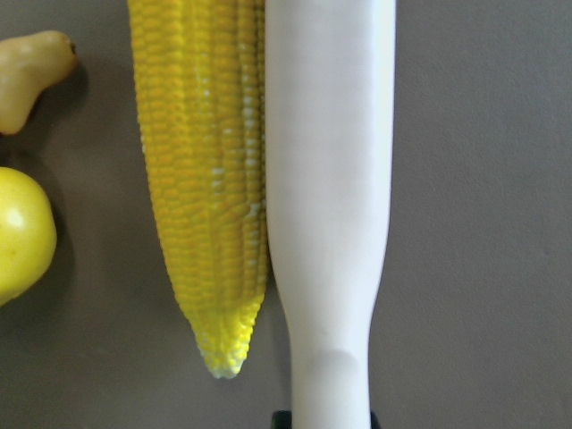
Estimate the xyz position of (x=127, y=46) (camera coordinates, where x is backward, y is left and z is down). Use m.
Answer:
(-0.184, 0.071, -0.074)

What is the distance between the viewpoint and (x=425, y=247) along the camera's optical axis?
18.1 cm

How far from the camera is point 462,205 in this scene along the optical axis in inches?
7.07

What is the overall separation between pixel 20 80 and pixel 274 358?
15.7 cm

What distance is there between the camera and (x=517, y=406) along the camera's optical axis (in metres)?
0.19

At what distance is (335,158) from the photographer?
104 mm

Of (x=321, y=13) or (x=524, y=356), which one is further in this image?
(x=524, y=356)

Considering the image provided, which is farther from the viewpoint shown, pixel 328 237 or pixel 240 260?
pixel 240 260

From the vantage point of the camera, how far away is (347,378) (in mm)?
108

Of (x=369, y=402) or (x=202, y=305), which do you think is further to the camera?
(x=369, y=402)

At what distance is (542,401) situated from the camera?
0.607 ft

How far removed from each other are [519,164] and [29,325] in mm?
242

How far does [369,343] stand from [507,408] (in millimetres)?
70

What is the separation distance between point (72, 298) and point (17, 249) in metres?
0.05

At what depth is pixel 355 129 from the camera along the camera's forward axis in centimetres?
10.4

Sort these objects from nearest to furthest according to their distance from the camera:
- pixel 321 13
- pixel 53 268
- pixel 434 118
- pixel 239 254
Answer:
1. pixel 321 13
2. pixel 239 254
3. pixel 434 118
4. pixel 53 268

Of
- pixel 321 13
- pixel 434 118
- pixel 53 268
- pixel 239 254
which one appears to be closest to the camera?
pixel 321 13

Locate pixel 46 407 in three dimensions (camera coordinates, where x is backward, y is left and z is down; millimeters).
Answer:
(-210, 123, 100)

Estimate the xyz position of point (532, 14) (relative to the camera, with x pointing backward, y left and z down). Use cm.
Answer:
(-16.8, -10.0, -8.1)

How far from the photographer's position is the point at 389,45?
0.356ft

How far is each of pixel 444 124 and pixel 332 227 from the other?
9.9 cm

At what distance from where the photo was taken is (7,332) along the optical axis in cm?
20.8

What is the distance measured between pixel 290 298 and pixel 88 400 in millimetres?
156
